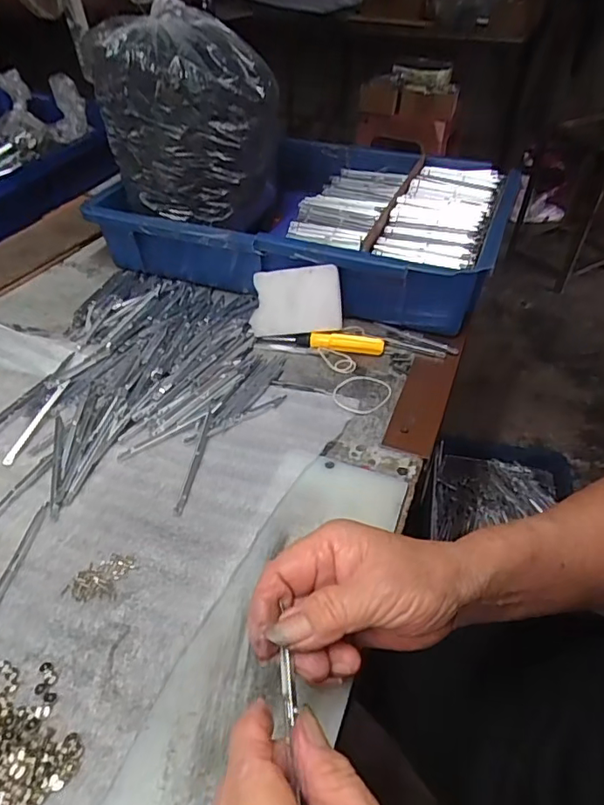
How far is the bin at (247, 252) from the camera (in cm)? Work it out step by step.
Edge pixels: (85, 201), (493, 269)
Physical size parallel to the image plane ~ 46.7 cm
Size in the image = sqrt((493 - 85)**2 + (269 - 201)**2) = 414 px
Focal length ~ 540 px
Depth = focal length * physical size / size in the image = 540 * 46.7 / 414 = 60.9 cm
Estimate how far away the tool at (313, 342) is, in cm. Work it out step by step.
Edge pixels: (258, 338), (385, 350)
Physical size parallel to the image plane ~ 12.2 cm
Size in the image = sqrt((385 - 258)**2 + (350 - 338)**2) = 128 px
Depth = focal length * physical size / size in the image = 540 * 12.2 / 128 = 51.5 cm
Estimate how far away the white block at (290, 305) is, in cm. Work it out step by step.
Edge pixels: (249, 321), (342, 321)
Physical size parallel to the image plane ~ 8.9 cm
Size in the image = 342 - 249 = 93 px
Depth = focal length * physical size / size in the image = 540 * 8.9 / 93 = 51.7 cm
